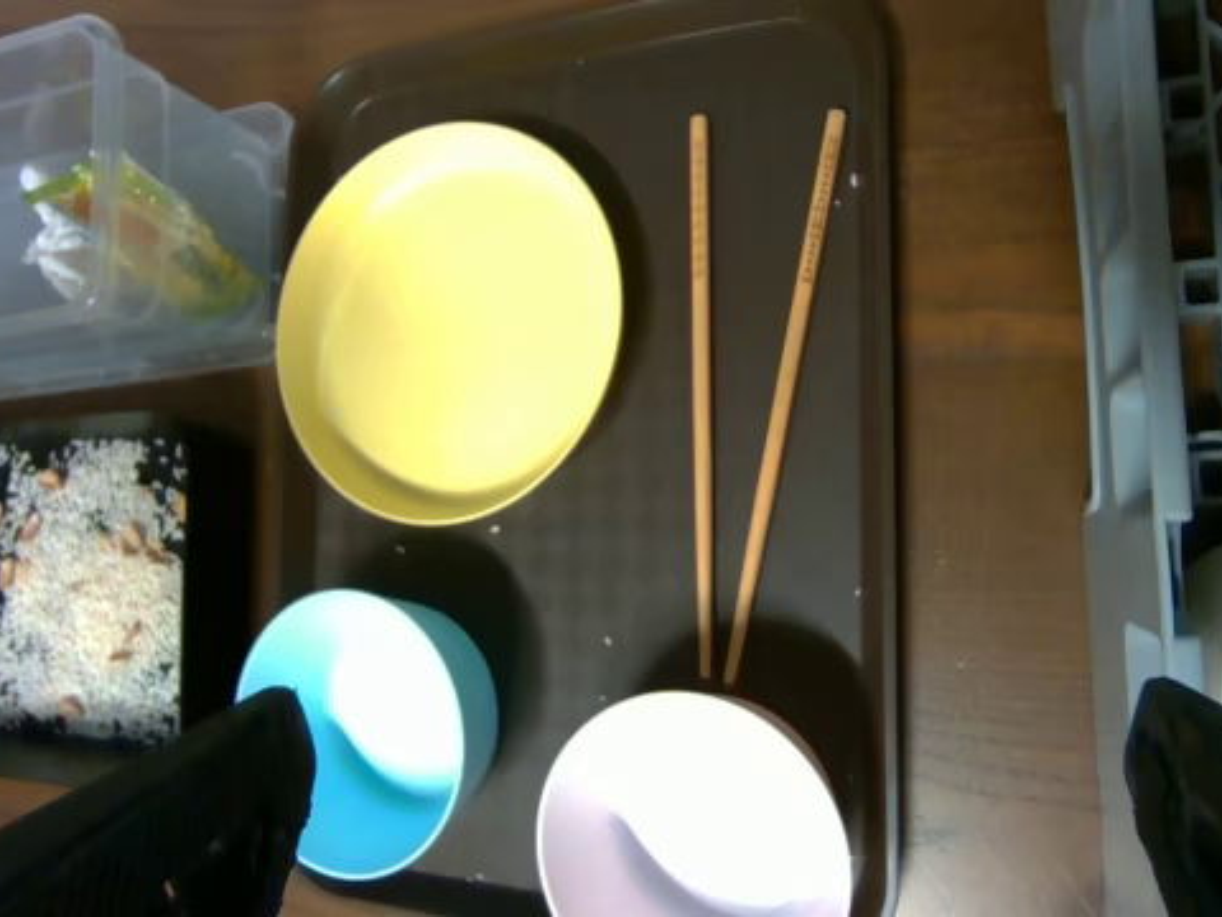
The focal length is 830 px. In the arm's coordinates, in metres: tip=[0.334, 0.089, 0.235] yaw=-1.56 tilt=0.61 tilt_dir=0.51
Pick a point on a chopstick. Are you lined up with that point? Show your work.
Chopstick: at (838, 115)
Spot straight below the gripper: (898, 603)
Offset right in the picture ≈ -0.020 m
Offset up in the picture ≈ 0.196 m
Picture right, in the arm's axes = (cos(yaw), sin(yaw)) = (cos(-1.56), sin(-1.56)) = (0.011, -1.000)
Picture up, in the arm's axes = (-sin(yaw), cos(yaw)) = (1.000, 0.011)
Move = offset right · picture right + offset up · picture up = -0.020 · (0.011, -1.000) + 0.196 · (1.000, 0.011) = (0.196, 0.022) m
Goal = tip + move = (0.334, 0.089) + (0.196, 0.022) = (0.530, 0.111) m
Distance to move = √(0.196² + 0.022²) = 0.197 m
Lined up (within 0.02 m)? 0.197 ≥ 0.02, so no
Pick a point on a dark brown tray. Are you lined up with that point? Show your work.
Dark brown tray: at (561, 576)
Spot straight below the gripper: (898, 603)
Offset right in the picture ≈ -0.147 m
Offset up in the picture ≈ 0.007 m
Picture right, in the arm's axes = (cos(yaw), sin(yaw)) = (cos(-1.56), sin(-1.56)) = (0.011, -1.000)
Picture up, in the arm's axes = (-sin(yaw), cos(yaw)) = (1.000, 0.011)
Move = offset right · picture right + offset up · picture up = -0.147 · (0.011, -1.000) + 0.007 · (1.000, 0.011) = (0.005, 0.147) m
Goal = tip + move = (0.334, 0.089) + (0.005, 0.147) = (0.339, 0.236) m
Distance to move = √(0.005² + 0.147²) = 0.147 m
Lined up (within 0.02 m)? 0.147 ≥ 0.02, so no
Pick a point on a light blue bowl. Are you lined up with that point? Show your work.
Light blue bowl: at (372, 826)
Spot straight below the gripper: (898, 603)
Offset right in the picture ≈ -0.227 m
Offset up in the picture ≈ -0.105 m
Picture right, in the arm's axes = (cos(yaw), sin(yaw)) = (cos(-1.56), sin(-1.56)) = (0.011, -1.000)
Picture up, in the arm's axes = (-sin(yaw), cos(yaw)) = (1.000, 0.011)
Move = offset right · picture right + offset up · picture up = -0.227 · (0.011, -1.000) + (-0.105) · (1.000, 0.011) = (-0.107, 0.226) m
Goal = tip + move = (0.334, 0.089) + (-0.107, 0.226) = (0.227, 0.315) m
Distance to move = √((-0.107)² + 0.226²) = 0.250 m
Lined up (within 0.02 m)? 0.250 ≥ 0.02, so no
